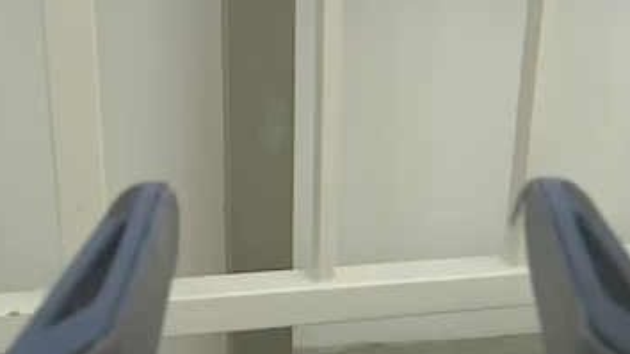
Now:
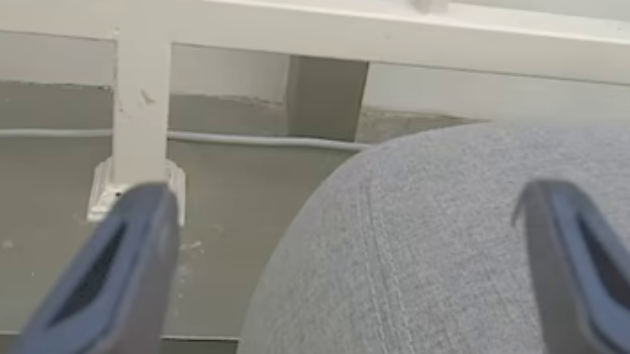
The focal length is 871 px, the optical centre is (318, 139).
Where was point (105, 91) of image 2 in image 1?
out of view
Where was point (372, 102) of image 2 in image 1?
[304, 345]
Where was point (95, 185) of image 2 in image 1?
out of view
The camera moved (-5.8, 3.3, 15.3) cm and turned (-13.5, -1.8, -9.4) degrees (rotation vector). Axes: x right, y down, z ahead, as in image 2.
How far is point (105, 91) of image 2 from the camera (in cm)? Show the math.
Same point in image 1: out of view, so can't triangulate
Estimated depth ≈ 82.4 cm
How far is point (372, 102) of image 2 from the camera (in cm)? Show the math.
Same point in image 1: (304, 345)
Lens distortion: small
Corrected for the turn = (304, 345) rotated by (13.5, 1.8, 9.4) degrees = (315, 134)
Shift in x = 315 - 372 = -57 px
Pixels from centre = 315 - 318 = -3 px
Depth = (focal length · move right - pixels from centre · move ahead) / shift = (871 · (-5.8) - (-3) · 15.3) / (-57) = (-5051.8 - (-45.9)) / (-57) = -5005.9 / (-57) = 87.8 cm
